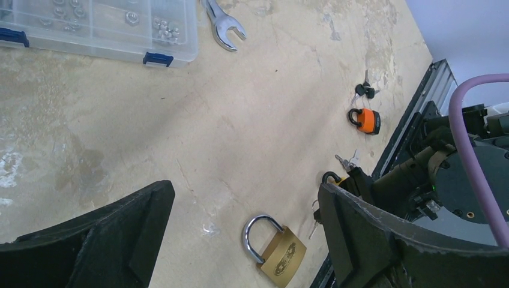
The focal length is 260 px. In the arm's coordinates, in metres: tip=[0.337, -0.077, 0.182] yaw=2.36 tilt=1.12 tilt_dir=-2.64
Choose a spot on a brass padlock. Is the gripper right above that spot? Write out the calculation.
Brass padlock: pixel (281, 257)
Where the gripper would land: (173, 192)
Offset right in the image: about 0.144 m
Offset up in the image: about -0.083 m
Image right, in the arm's axes = (cos(yaw), sin(yaw)) = (cos(2.36), sin(2.36)) = (-0.710, 0.704)
Image up, in the arm's axes = (-sin(yaw), cos(yaw)) = (-0.704, -0.710)
Move = offset right * image right + offset up * image up = 0.144 * (-0.710, 0.704) + (-0.083) * (-0.704, -0.710) = (-0.044, 0.160) m
Goal = tip + move = (0.337, -0.077) + (-0.044, 0.160) = (0.293, 0.083) m
Distance to move = sqrt((-0.044)^2 + 0.160^2) = 0.166 m
Lined up (within 0.02 m)? 0.166 >= 0.02, so no
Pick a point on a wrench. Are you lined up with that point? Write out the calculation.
Wrench: pixel (225, 23)
Where the gripper would land: (173, 192)
Offset right in the image: about 0.050 m
Offset up in the image: about 0.229 m
Image right, in the arm's axes = (cos(yaw), sin(yaw)) = (cos(2.36), sin(2.36)) = (-0.710, 0.704)
Image up, in the arm's axes = (-sin(yaw), cos(yaw)) = (-0.704, -0.710)
Move = offset right * image right + offset up * image up = 0.050 * (-0.710, 0.704) + 0.229 * (-0.704, -0.710) = (-0.197, -0.127) m
Goal = tip + move = (0.337, -0.077) + (-0.197, -0.127) = (0.140, -0.204) m
Distance to move = sqrt((-0.197)^2 + (-0.127)^2) = 0.234 m
Lined up (within 0.02 m)? 0.234 >= 0.02, so no
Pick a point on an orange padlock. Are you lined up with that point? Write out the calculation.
Orange padlock: pixel (368, 121)
Where the gripper would land: (173, 192)
Offset right in the image: about 0.348 m
Offset up in the image: about 0.137 m
Image right, in the arm's axes = (cos(yaw), sin(yaw)) = (cos(2.36), sin(2.36)) = (-0.710, 0.704)
Image up, in the arm's axes = (-sin(yaw), cos(yaw)) = (-0.704, -0.710)
Move = offset right * image right + offset up * image up = 0.348 * (-0.710, 0.704) + 0.137 * (-0.704, -0.710) = (-0.344, 0.148) m
Goal = tip + move = (0.337, -0.077) + (-0.344, 0.148) = (-0.007, 0.071) m
Distance to move = sqrt((-0.344)^2 + 0.148^2) = 0.374 m
Lined up (within 0.02 m)? 0.374 >= 0.02, so no
